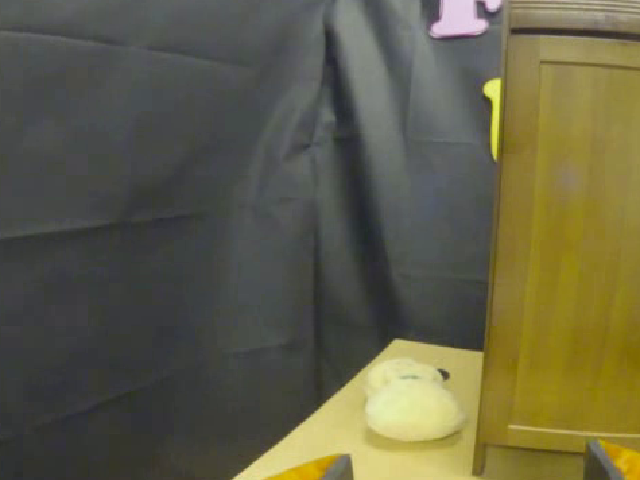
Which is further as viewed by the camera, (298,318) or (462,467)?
(298,318)

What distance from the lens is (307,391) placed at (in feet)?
4.15

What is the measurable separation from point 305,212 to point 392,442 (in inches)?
32.06

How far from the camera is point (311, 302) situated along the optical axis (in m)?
1.28

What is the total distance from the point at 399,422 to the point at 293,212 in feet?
2.55

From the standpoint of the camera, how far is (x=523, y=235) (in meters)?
0.40

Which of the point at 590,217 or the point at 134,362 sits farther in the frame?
the point at 134,362

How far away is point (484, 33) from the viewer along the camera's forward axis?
3.690 feet

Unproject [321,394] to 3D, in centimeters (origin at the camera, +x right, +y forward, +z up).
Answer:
(-2.1, 129.8, -55.0)

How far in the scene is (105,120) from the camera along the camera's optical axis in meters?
0.78

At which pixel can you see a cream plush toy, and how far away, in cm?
[411, 407], 59.4 cm

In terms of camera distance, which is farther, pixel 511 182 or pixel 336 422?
pixel 336 422

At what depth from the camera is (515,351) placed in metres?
0.43

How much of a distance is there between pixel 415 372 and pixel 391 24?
1.18m

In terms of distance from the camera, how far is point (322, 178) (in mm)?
1277

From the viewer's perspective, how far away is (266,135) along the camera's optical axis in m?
1.16

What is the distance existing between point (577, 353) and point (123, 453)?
0.96 m

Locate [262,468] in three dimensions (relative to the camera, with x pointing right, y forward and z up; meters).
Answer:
(-0.108, 0.538, -0.362)
